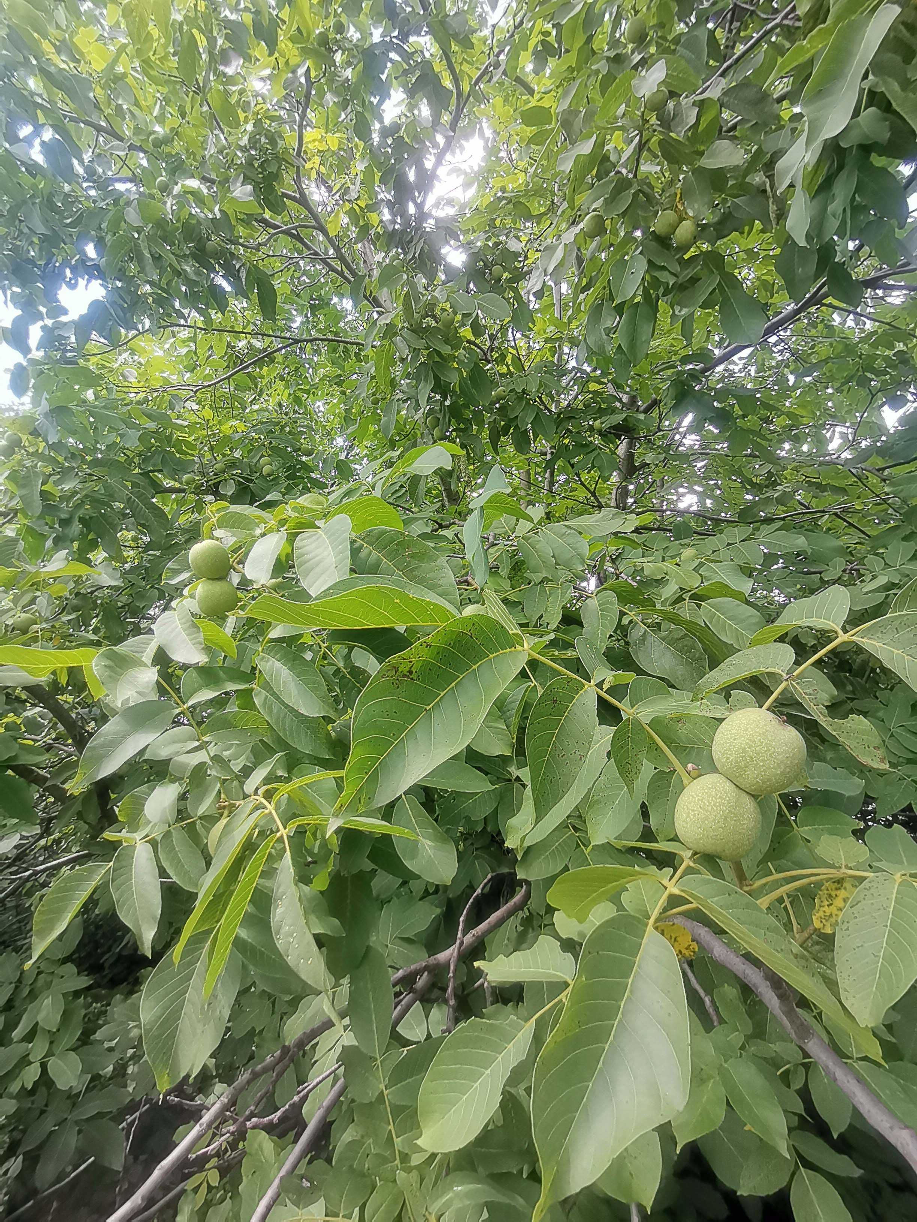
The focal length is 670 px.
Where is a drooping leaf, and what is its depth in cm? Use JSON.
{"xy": [427, 708], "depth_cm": 31.1}
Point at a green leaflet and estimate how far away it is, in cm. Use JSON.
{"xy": [356, 606], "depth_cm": 30.8}
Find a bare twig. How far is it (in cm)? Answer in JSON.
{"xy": [457, 953], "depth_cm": 55.0}
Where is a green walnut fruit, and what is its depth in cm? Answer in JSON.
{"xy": [758, 750], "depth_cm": 34.5}
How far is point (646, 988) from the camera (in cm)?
26.3
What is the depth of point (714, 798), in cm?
34.3
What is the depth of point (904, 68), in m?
0.528
